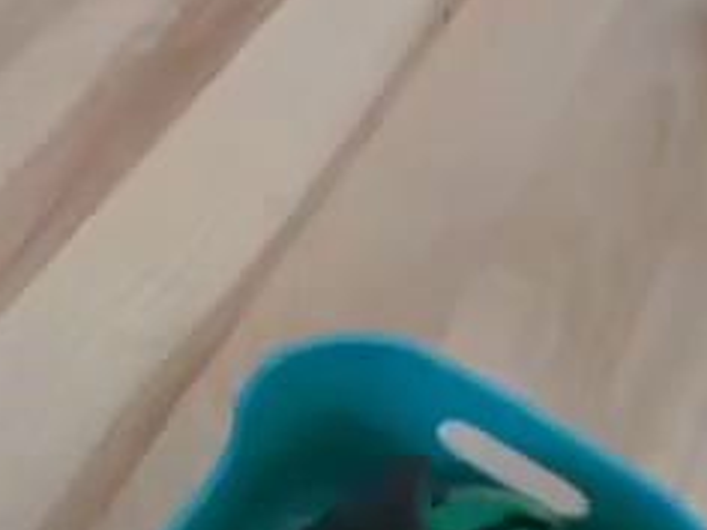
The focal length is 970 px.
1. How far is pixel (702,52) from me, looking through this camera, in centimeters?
33.5 centimeters
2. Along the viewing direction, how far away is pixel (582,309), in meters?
0.268 meters
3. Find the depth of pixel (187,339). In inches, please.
9.7 inches
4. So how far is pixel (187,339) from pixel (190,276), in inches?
0.7 inches
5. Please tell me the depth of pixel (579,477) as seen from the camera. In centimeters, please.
18.2 centimeters
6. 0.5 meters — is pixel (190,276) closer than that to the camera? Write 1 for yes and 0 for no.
1
